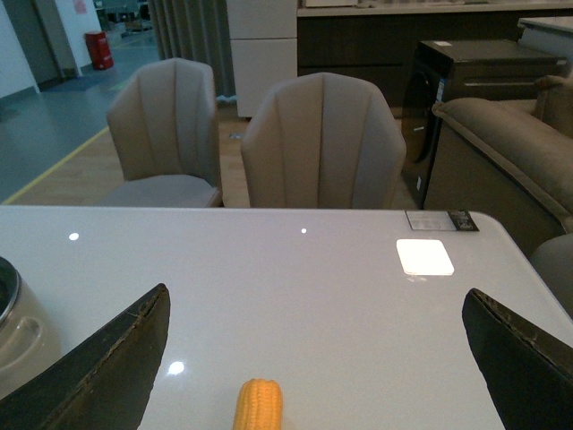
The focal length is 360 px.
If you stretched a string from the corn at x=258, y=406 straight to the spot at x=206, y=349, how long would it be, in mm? 165
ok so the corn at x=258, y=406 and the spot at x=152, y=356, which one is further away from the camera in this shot corn at x=258, y=406
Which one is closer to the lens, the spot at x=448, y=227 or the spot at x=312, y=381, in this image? spot at x=312, y=381
